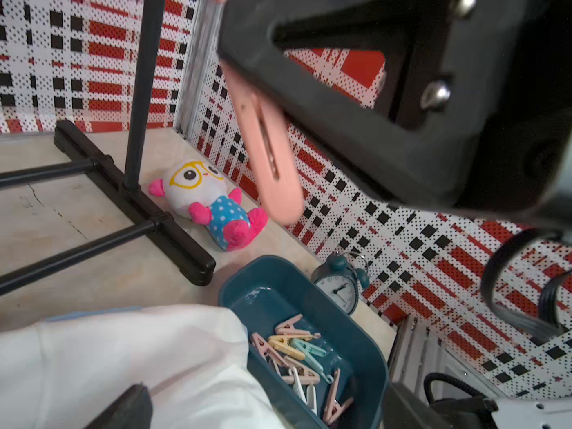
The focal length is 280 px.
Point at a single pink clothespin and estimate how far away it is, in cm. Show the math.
Pixel: (268, 161)
Edges: (244, 145), (287, 132)
Span in the image = sqrt((287 - 244)^2 + (145 - 132)^2) = 45 px
Real span: about 1.4 cm
Distance from the camera = focal length * real span / span in the image = 280 * 1.4 / 45 = 8.7 cm
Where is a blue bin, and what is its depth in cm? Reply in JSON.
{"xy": [250, 288], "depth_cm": 44.8}
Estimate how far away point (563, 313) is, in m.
0.469
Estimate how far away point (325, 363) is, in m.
0.427
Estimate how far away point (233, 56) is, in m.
0.079
